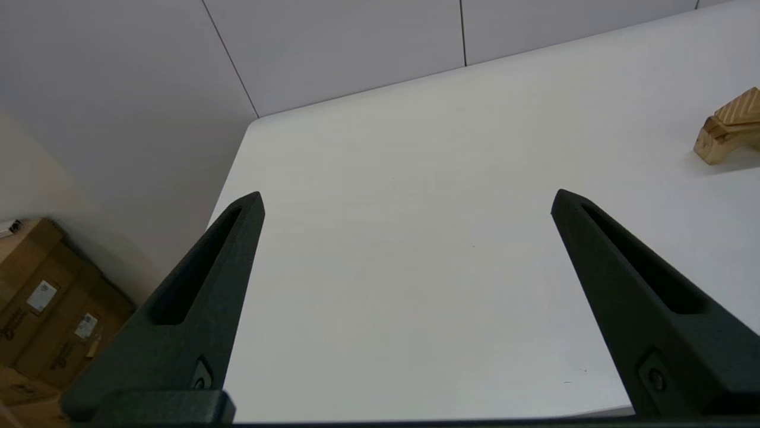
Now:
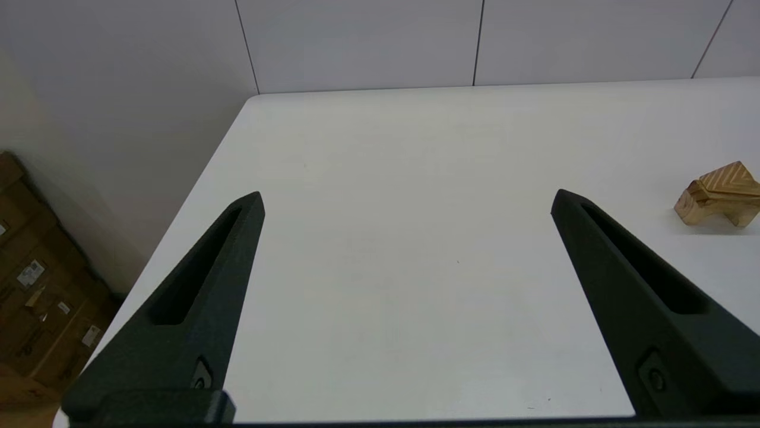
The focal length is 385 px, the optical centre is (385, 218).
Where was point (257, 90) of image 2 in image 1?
[256, 114]
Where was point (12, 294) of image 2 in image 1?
[73, 348]
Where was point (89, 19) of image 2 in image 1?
[90, 81]
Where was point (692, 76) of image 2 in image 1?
[696, 7]
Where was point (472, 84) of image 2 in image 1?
[466, 64]
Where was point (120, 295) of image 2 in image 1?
hidden
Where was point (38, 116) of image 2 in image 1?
[65, 179]
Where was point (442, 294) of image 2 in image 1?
[462, 281]
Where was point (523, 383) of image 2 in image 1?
[556, 357]
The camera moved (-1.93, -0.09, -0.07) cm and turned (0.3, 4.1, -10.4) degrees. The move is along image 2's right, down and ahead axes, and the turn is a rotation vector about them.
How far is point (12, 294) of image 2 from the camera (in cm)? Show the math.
Match in image 1: (73, 348)
Lens distortion: small
With the camera's turn undone = (73, 348) rotated by (-0.3, -4.1, 10.4) degrees = (4, 294)
Parallax in x = 4 - 12 = -8 px, too small to triangulate
Estimated depth ≈ 88.7 cm
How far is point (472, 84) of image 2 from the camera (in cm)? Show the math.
Match in image 1: (466, 64)
Lens distortion: small
With the camera's turn undone = (466, 64) rotated by (-0.3, -4.1, 10.4) degrees = (463, 83)
Parallax in x = 463 - 472 = -9 px, too small to triangulate
Estimated depth ≈ 70.7 cm
